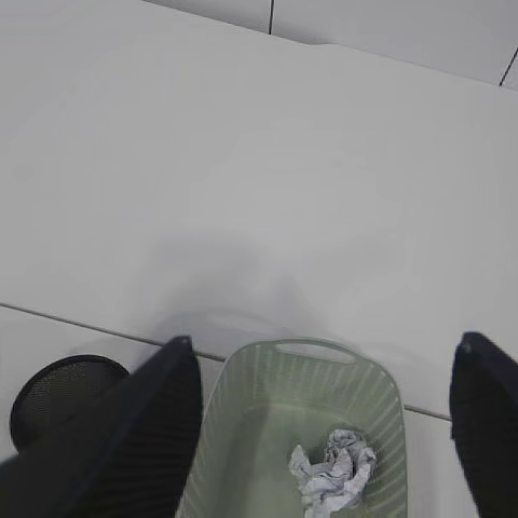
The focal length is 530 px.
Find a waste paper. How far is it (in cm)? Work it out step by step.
Location: (332, 469)
Opposite edges: (298, 488), (375, 455)
Apparent size = √((375 − 298)² + (488 − 455)²) = 84 px
Actual size ≈ 6.8 cm
Distance = focal length × actual size ÷ apparent size = 530 × 6.8 ÷ 84 = 42.9 cm
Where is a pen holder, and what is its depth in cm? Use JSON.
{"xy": [57, 394], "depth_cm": 39.9}
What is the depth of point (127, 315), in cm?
53.1
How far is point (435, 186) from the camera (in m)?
0.718
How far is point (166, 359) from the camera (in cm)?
10.2
